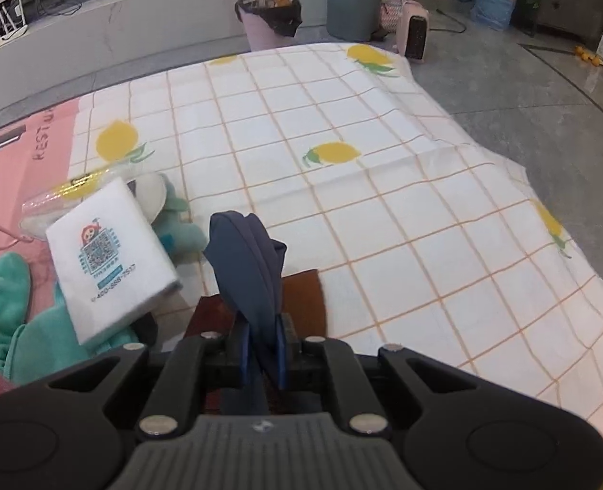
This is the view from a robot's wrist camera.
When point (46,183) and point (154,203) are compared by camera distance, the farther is point (46,183).
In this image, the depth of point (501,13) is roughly 160 cm.
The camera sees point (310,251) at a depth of 24 cm.
